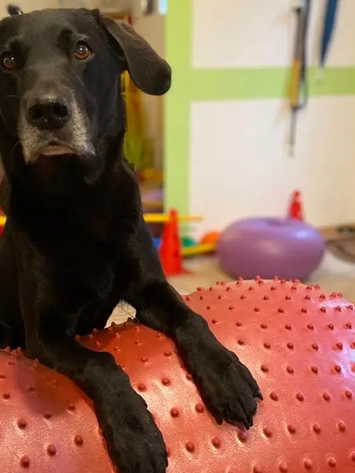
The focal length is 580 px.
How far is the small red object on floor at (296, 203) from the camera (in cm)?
400.0
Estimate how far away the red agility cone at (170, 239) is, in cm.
338.3
